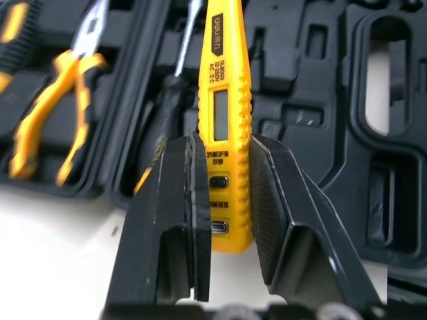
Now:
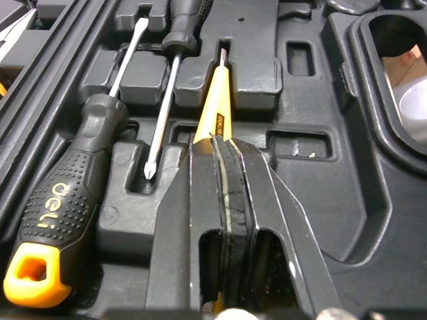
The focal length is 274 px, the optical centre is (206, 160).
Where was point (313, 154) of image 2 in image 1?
[310, 122]
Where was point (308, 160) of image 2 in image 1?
[306, 127]
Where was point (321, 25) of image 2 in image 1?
[341, 8]
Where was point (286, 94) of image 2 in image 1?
[300, 75]
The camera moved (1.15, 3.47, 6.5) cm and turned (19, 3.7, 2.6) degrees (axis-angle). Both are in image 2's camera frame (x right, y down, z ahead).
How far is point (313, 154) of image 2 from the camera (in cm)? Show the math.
In image 1: (310, 122)
Lens distortion: small
Corrected for the turn = (310, 122) rotated by (-19, -3.7, -2.6) degrees = (291, 209)
Shift in y = 209 − 154 = 55 px
Pixels from centre = 209 − 160 = 49 px
Depth = (focal length × move down − pixels from centre × move ahead) ÷ shift = (274 × 3.47 − 49 × 6.5) ÷ 55 = (950.78 − 318.5) ÷ 55 = 632.28 ÷ 55 = 11.5 cm
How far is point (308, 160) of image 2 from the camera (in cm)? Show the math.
In image 1: (306, 127)
Lens distortion: small
Corrected for the turn = (306, 127) rotated by (-19, -3.7, -2.6) degrees = (288, 214)
Shift in y = 214 − 160 = 54 px
Pixels from centre = 214 − 160 = 54 px
Depth = (focal length × move down − pixels from centre × move ahead) ÷ shift = (274 × 3.47 − 54 × 6.5) ÷ 54 = (950.78 − 351) ÷ 54 = 599.78 ÷ 54 = 11.1 cm
